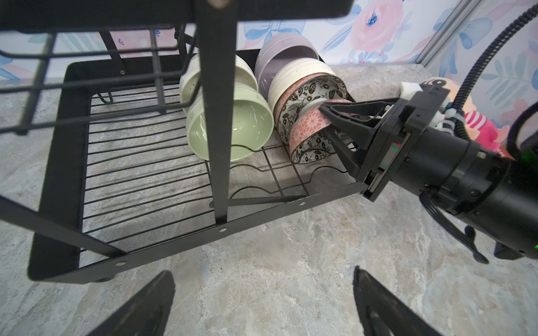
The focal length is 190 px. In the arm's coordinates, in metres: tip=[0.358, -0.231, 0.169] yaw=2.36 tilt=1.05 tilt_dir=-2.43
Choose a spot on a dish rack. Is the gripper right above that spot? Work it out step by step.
Dish rack: at (137, 202)
Spot straight below the gripper: (247, 291)
Offset right in the picture ≈ -0.154 m
Offset up in the picture ≈ 0.096 m
Picture right, in the arm's axes = (cos(yaw), sin(yaw)) = (cos(2.36), sin(2.36)) = (-0.710, 0.704)
Picture up, in the arm's axes = (-sin(yaw), cos(yaw)) = (-0.704, -0.710)
Move = offset right · picture right + offset up · picture up = -0.154 · (-0.710, 0.704) + 0.096 · (-0.704, -0.710) = (0.042, -0.177) m
Goal = tip + move = (0.358, -0.231) + (0.042, -0.177) = (0.400, -0.408) m
Distance to move = √(0.042² + (-0.177)²) = 0.182 m
Lined up (within 0.02 m)? 0.182 ≥ 0.02, so no
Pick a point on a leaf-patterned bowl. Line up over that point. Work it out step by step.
Leaf-patterned bowl: at (314, 86)
Spot straight below the gripper: (247, 291)
Offset right in the picture ≈ 0.090 m
Offset up in the picture ≈ 0.261 m
Picture right, in the arm's axes = (cos(yaw), sin(yaw)) = (cos(2.36), sin(2.36)) = (-0.710, 0.704)
Picture up, in the arm's axes = (-sin(yaw), cos(yaw)) = (-0.704, -0.710)
Move = offset right · picture right + offset up · picture up = 0.090 · (-0.710, 0.704) + 0.261 · (-0.704, -0.710) = (-0.248, -0.122) m
Goal = tip + move = (0.358, -0.231) + (-0.248, -0.122) = (0.110, -0.353) m
Distance to move = √((-0.248)² + (-0.122)²) = 0.276 m
Lined up before the move (within 0.02 m)? 0.276 ≥ 0.02, so no
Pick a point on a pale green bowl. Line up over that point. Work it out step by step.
Pale green bowl: at (253, 123)
Spot straight below the gripper: (247, 291)
Offset right in the picture ≈ -0.006 m (measured parallel to the ground, though from here the point appears right of the landing spot)
Offset up in the picture ≈ 0.196 m
Picture right, in the arm's axes = (cos(yaw), sin(yaw)) = (cos(2.36), sin(2.36)) = (-0.710, 0.704)
Picture up, in the arm's axes = (-sin(yaw), cos(yaw)) = (-0.704, -0.710)
Move = offset right · picture right + offset up · picture up = -0.006 · (-0.710, 0.704) + 0.196 · (-0.704, -0.710) = (-0.134, -0.143) m
Goal = tip + move = (0.358, -0.231) + (-0.134, -0.143) = (0.224, -0.374) m
Distance to move = √((-0.134)² + (-0.143)²) = 0.196 m
Lined up before the move (within 0.02 m)? 0.196 ≥ 0.02, so no
